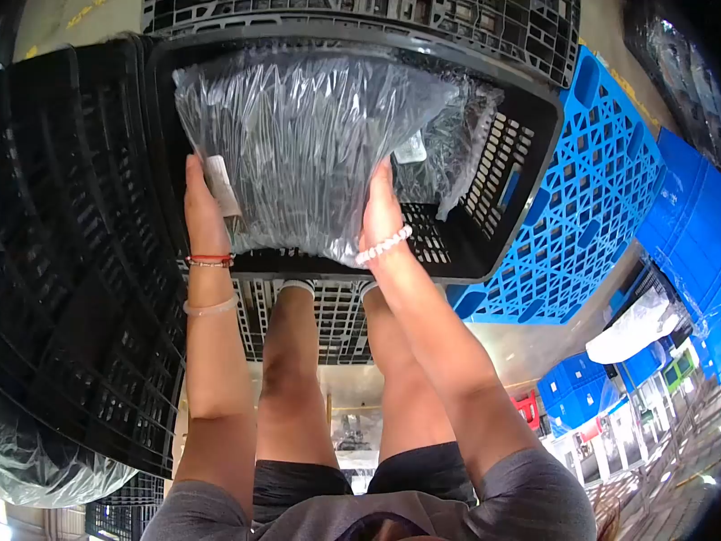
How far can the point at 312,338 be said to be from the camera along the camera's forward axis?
53.6 cm

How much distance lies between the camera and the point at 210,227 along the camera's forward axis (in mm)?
249

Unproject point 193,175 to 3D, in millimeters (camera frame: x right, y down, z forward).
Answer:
(-168, -99, 236)

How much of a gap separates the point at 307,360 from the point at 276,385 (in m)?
0.083

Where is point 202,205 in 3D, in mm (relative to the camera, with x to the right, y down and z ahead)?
(-157, -68, 242)

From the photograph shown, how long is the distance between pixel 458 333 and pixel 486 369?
0.058 metres

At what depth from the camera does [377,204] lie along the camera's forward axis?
0.879ft

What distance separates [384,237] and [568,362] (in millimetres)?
2847

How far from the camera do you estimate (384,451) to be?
1.361 ft

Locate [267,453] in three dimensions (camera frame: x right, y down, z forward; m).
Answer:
(-0.145, 0.294, 0.359)

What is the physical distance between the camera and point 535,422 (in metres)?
2.482

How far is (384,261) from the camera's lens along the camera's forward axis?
0.282 m

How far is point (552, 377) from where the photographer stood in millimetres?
2207

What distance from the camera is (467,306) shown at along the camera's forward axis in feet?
3.554

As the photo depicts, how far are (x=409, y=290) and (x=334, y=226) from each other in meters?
0.107

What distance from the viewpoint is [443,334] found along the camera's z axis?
0.293 metres
